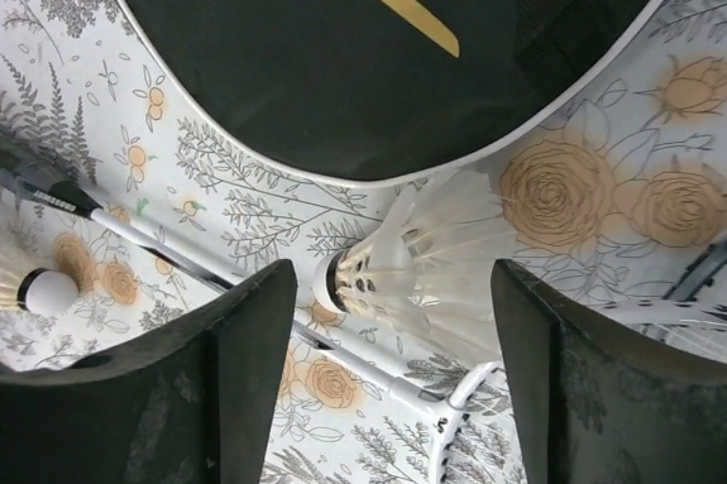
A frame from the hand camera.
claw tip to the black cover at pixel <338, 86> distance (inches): 3.1
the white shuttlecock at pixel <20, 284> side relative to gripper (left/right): left
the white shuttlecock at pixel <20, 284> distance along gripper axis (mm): 71
